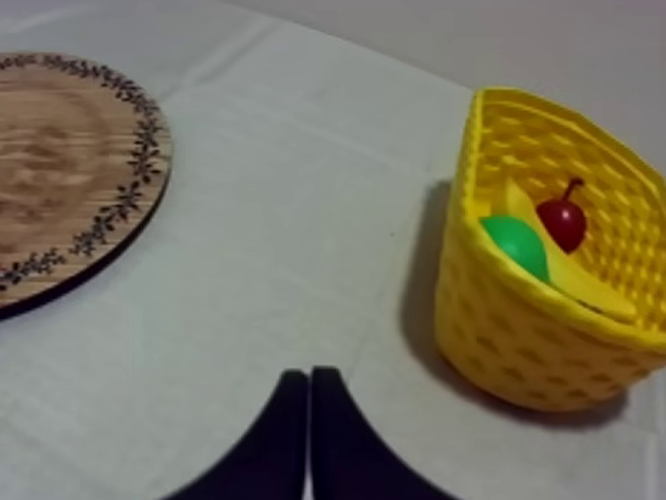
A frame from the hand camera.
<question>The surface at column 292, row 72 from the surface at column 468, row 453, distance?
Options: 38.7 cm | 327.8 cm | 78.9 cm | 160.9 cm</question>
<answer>38.7 cm</answer>
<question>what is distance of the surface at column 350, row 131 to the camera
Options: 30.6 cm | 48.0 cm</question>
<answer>48.0 cm</answer>
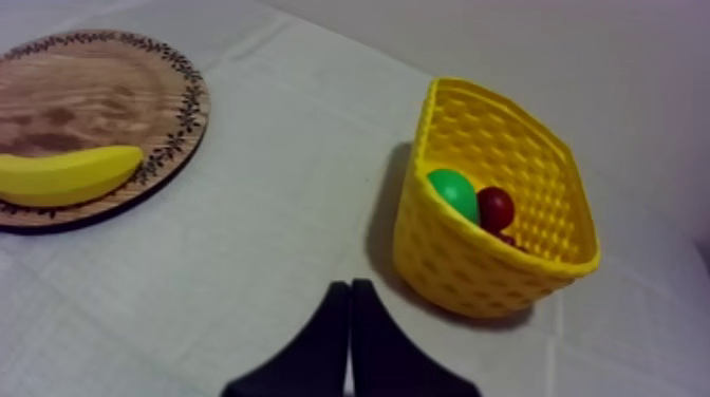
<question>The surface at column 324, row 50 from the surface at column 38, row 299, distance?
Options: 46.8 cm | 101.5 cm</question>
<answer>46.8 cm</answer>
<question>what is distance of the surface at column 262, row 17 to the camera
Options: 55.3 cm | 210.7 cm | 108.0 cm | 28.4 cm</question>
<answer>55.3 cm</answer>
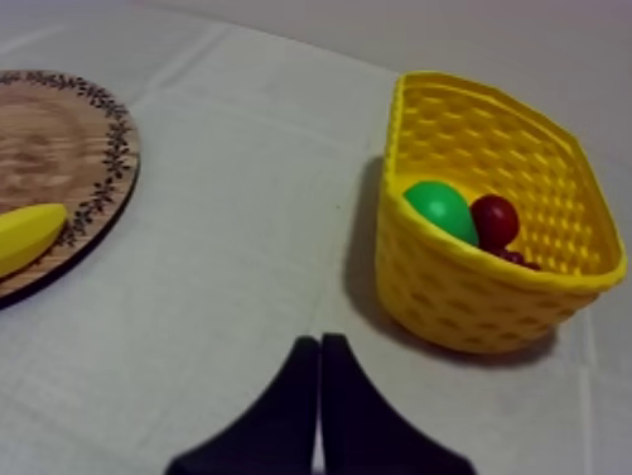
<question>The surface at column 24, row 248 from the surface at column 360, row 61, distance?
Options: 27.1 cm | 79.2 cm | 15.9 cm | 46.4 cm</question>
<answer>46.4 cm</answer>
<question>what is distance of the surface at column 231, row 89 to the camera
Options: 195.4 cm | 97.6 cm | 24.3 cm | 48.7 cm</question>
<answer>48.7 cm</answer>
